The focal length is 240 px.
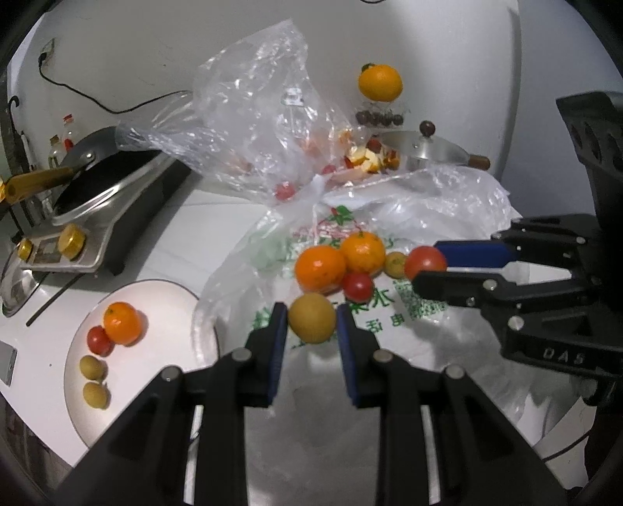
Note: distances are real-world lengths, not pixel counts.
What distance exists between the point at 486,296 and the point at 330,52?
60.6 centimetres

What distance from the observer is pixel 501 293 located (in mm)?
79

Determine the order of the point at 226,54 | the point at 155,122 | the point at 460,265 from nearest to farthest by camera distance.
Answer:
the point at 460,265, the point at 226,54, the point at 155,122

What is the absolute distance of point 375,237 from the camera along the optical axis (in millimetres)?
216

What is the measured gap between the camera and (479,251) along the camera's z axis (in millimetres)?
122

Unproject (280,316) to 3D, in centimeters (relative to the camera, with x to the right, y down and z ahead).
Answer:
(-1.4, 3.0, 10.7)

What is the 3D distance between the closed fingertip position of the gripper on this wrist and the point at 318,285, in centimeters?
6.6

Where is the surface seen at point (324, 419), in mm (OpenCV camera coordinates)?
(10, 114, 133)

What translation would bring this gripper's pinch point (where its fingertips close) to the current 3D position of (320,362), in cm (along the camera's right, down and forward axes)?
(0.8, 5.0, 3.7)

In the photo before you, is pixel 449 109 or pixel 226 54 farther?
pixel 449 109

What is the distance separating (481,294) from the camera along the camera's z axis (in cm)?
9.0

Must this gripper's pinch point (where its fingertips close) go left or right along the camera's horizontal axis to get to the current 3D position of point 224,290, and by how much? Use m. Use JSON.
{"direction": "left", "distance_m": 0.062}

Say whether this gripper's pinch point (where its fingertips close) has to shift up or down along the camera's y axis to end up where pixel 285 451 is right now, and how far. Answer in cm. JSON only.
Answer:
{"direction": "down", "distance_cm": 9.5}

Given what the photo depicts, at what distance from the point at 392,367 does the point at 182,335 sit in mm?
176

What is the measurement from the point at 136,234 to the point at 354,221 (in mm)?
307

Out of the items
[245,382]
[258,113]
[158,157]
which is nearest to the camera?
[245,382]

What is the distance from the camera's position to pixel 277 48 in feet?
0.78

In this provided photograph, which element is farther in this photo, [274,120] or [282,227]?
[274,120]

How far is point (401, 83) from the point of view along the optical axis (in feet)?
1.27

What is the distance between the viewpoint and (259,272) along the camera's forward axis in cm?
20.1

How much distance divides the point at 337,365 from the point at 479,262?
125mm

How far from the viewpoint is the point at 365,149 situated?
43.9 centimetres

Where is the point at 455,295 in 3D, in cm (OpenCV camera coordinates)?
(7.4, 2.2, 10.4)

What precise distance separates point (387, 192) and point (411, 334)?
0.14m

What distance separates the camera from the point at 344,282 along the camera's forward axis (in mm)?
203

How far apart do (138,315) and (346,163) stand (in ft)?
1.11

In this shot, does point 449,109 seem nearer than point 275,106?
No
